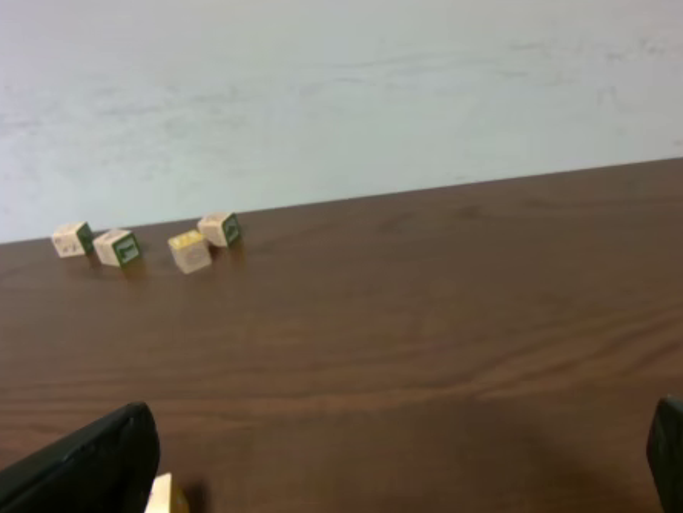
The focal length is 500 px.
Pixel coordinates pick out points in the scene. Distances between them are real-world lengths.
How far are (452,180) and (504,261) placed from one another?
7.41 inches

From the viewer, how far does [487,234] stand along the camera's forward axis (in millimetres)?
492

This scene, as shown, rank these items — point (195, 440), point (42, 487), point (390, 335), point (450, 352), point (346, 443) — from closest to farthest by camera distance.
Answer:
point (42, 487)
point (346, 443)
point (195, 440)
point (450, 352)
point (390, 335)

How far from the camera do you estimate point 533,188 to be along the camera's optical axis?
567 millimetres

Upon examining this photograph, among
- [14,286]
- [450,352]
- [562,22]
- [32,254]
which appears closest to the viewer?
[450,352]

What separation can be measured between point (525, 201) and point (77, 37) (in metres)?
0.505

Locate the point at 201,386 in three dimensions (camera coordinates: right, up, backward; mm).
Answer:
(-100, -94, -373)

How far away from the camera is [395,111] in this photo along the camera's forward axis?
565 millimetres

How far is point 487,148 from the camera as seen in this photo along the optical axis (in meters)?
0.583

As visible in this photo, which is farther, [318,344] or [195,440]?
[318,344]

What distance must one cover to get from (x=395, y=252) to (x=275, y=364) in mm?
174

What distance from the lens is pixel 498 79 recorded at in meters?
0.544

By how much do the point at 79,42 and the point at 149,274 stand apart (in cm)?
25.3

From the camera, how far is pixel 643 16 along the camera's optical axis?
0.504 m

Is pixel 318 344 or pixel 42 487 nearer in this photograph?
pixel 42 487

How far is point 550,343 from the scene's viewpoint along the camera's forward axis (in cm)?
34.3

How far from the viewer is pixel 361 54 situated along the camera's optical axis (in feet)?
1.763

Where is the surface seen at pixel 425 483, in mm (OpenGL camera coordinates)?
(47, -124, -268)

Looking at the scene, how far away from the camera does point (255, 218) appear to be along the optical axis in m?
0.615

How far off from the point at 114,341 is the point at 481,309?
0.309 meters

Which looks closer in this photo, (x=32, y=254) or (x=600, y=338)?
(x=600, y=338)

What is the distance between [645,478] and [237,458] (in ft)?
0.759

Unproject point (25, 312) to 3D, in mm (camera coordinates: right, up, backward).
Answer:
(-303, -54, -510)
